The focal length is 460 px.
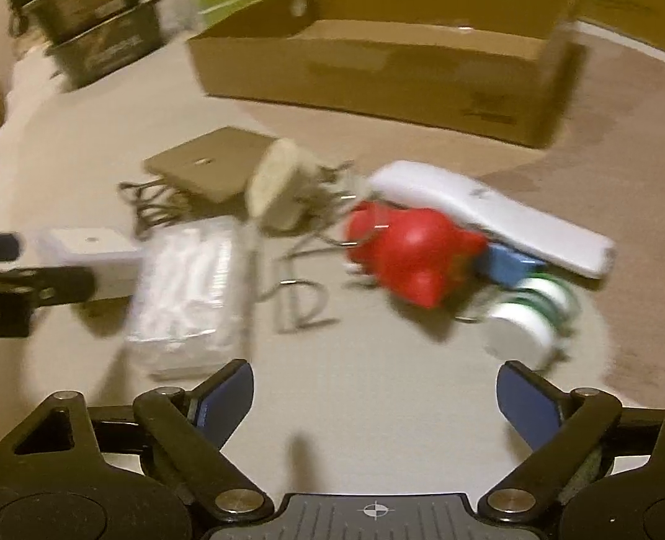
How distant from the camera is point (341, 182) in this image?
30.3cm

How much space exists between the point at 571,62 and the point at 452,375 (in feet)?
1.124

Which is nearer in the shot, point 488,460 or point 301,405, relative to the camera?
point 488,460

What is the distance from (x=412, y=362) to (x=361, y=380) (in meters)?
0.025

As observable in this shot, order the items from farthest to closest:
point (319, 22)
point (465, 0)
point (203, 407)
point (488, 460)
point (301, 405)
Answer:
point (319, 22)
point (465, 0)
point (301, 405)
point (488, 460)
point (203, 407)

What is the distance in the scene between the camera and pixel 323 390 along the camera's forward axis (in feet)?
0.679

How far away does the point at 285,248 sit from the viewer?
0.894ft

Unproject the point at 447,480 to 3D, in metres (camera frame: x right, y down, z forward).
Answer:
(0.044, 0.084, 0.167)

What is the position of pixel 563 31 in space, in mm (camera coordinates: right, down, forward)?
(185, -195, 308)

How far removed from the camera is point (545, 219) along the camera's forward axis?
0.230 meters

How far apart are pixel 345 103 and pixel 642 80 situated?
277mm

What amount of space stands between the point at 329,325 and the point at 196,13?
1.850 ft

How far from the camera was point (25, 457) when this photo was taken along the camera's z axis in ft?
0.198

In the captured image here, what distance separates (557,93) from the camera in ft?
1.092

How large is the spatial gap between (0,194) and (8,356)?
0.276 m

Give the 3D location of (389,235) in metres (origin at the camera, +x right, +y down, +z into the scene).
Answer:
(0.026, -0.016, 0.213)

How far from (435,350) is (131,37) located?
2.159 ft

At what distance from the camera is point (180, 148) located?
328 mm

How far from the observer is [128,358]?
0.790 ft

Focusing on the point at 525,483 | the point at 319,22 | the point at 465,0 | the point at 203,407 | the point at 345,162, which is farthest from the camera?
the point at 319,22

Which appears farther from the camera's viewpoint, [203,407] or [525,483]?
[203,407]

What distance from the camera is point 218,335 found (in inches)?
8.51

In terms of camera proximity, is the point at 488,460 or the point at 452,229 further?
the point at 452,229
